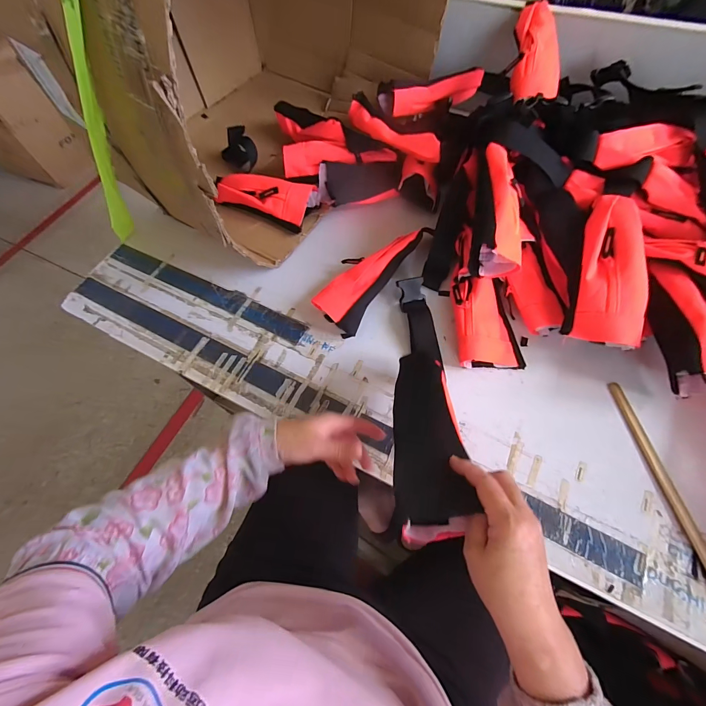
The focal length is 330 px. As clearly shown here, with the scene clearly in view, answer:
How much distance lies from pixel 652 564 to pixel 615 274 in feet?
1.218

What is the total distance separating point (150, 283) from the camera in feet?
2.083

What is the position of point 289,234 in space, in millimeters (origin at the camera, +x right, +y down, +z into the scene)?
(-126, -234, 662)

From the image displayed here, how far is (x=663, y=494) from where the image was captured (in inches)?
17.14

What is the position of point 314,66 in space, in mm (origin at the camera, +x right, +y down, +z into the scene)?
(-116, -854, 998)

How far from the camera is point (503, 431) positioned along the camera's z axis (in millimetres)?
487

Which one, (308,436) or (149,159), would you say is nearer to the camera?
(308,436)

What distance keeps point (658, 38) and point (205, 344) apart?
0.963m

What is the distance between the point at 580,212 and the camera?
52.2 centimetres

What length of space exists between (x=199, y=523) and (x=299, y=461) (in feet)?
0.398

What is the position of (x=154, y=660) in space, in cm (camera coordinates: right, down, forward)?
(-11.7, 18.2, 19.8)

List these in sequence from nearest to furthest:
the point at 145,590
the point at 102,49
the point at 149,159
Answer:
1. the point at 145,590
2. the point at 102,49
3. the point at 149,159

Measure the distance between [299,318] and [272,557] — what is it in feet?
1.262

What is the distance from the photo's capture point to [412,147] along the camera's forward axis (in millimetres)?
590

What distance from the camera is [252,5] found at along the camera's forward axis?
821mm

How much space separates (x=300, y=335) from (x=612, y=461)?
493mm

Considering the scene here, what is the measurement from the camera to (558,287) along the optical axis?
1.754ft

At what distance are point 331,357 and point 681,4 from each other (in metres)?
2.023

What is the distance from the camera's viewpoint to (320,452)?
0.373m

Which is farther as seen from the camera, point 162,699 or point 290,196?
point 290,196

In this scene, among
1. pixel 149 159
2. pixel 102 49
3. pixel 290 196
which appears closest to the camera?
pixel 102 49

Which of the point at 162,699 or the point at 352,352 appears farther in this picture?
the point at 352,352

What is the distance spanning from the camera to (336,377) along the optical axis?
53.7 centimetres
